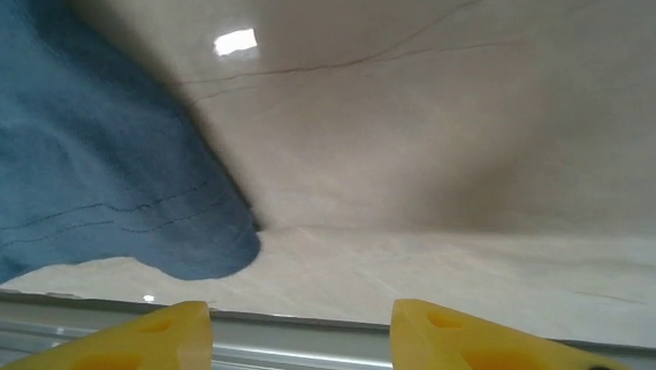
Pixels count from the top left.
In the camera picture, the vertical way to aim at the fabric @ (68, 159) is up.
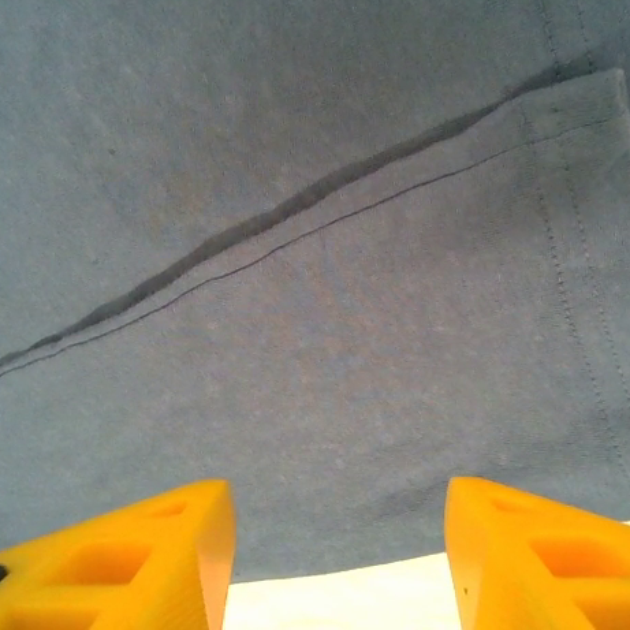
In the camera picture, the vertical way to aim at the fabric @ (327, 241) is up.
